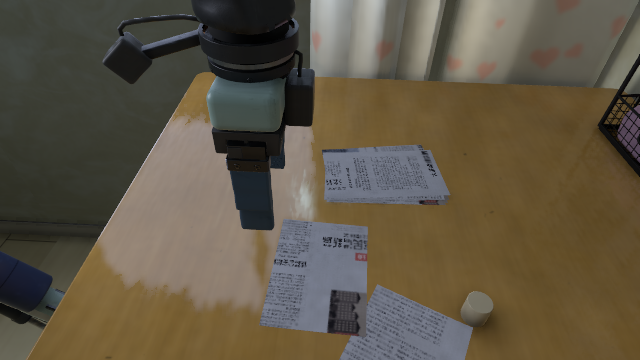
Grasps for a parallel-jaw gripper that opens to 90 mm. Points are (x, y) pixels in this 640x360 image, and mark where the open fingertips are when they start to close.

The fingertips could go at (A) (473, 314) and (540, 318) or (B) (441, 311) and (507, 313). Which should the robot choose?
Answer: B

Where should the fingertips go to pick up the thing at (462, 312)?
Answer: [[452, 299], [497, 326]]

